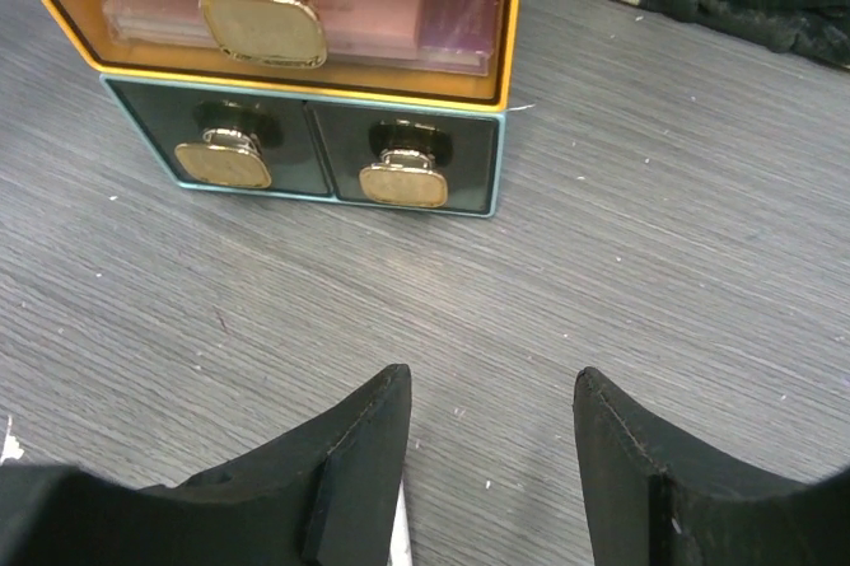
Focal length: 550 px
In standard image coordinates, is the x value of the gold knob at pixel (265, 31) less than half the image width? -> yes
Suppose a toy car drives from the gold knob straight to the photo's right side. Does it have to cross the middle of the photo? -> yes
